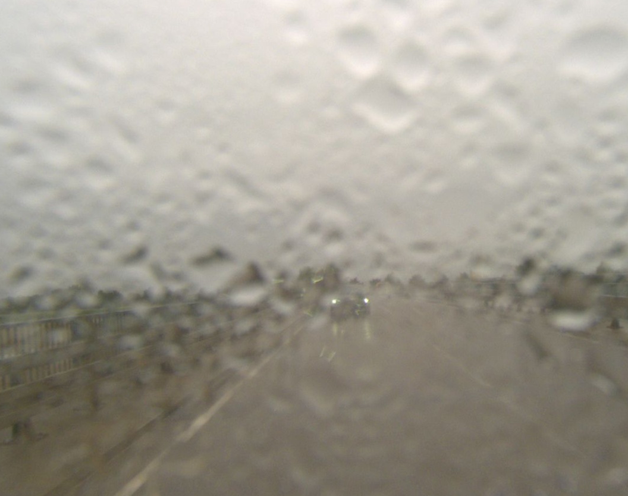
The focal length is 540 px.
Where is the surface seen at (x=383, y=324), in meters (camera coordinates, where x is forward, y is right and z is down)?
(19.13, 2.52, 2.75)

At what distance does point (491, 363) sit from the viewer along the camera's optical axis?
9997 millimetres

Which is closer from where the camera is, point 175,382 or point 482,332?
point 175,382

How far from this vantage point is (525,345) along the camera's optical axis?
39.4ft

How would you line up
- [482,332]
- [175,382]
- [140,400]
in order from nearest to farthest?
[140,400]
[175,382]
[482,332]

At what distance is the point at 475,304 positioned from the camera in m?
28.2

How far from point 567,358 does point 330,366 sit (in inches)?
181

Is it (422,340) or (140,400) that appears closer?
(140,400)

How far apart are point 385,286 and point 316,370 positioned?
5543cm

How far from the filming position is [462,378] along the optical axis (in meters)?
8.54

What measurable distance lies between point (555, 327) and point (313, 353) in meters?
7.36

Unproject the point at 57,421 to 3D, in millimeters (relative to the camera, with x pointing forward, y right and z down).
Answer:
(5243, -2439, 1663)

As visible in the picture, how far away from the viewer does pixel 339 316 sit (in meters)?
24.8

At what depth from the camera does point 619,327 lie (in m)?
13.3

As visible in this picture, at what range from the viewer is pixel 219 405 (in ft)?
24.7

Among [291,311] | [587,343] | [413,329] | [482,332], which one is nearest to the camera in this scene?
[587,343]

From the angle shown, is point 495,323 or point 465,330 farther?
point 495,323

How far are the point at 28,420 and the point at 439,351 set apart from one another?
8.87 m

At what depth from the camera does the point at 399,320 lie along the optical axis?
20.4 m

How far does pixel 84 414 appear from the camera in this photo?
645cm

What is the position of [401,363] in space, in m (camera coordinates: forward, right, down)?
(10.32, 1.73, 2.25)

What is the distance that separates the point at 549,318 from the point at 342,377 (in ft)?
37.9

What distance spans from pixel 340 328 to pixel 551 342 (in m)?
7.80
